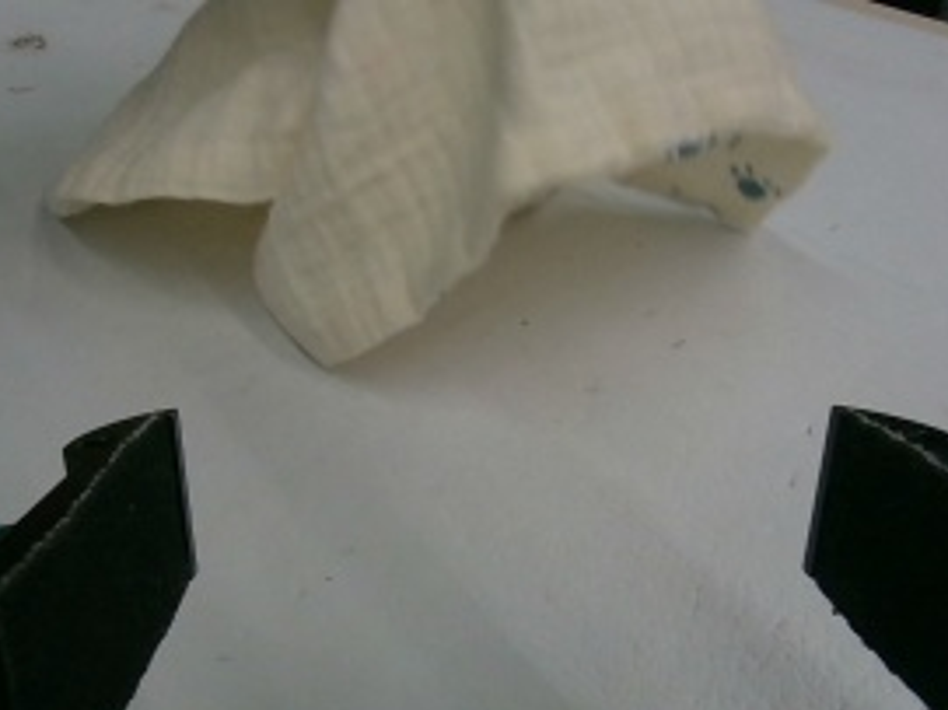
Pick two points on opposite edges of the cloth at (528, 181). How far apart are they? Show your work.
Real size ≈ 23.8 cm
Edges: (61, 181), (799, 181)
Size in the image = 799 - 61 = 738 px
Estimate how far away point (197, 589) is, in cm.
16.5
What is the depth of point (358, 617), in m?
0.16
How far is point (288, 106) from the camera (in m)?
0.21
